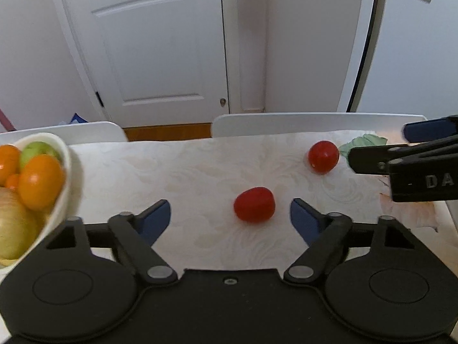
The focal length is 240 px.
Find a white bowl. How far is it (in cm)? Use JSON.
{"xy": [51, 139], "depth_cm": 24.2}
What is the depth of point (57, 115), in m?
0.948
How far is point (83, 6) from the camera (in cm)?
83.6
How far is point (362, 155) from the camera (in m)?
0.150
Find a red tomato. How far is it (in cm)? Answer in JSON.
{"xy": [254, 205], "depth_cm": 19.2}
